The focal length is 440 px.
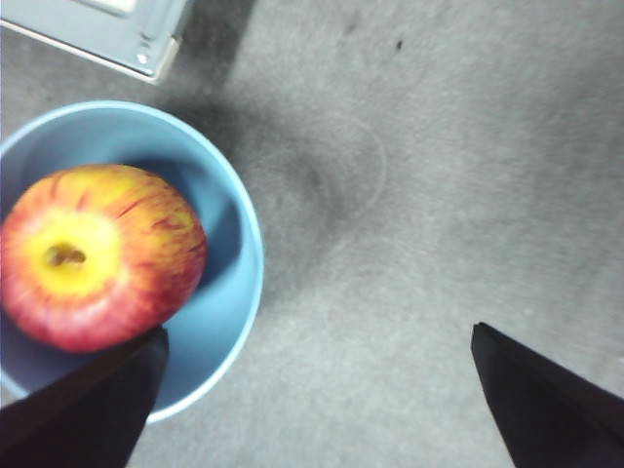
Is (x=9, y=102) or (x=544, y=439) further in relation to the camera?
(x=9, y=102)

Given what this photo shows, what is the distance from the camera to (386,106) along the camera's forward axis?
208 mm

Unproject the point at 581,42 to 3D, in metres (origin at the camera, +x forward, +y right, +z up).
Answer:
(0.200, 0.119, 0.087)

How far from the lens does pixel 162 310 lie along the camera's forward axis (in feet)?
0.54

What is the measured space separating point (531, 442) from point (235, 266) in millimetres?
144

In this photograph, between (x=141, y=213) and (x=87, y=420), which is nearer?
(x=87, y=420)

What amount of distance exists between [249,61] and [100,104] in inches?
3.07

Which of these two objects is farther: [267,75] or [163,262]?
[267,75]

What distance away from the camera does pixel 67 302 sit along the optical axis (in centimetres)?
15.3

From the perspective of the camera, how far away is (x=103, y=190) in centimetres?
15.4

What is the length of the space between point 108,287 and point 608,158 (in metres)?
0.22

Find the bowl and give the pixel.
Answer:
(239,293)

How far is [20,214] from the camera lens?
15.4cm

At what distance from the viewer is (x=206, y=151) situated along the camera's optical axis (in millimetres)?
163

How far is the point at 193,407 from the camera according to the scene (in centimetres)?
22.1

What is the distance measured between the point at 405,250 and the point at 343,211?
0.04 metres

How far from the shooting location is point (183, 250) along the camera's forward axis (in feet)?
0.56

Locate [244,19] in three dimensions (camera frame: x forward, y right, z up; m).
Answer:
(0.214, -0.037, 0.104)
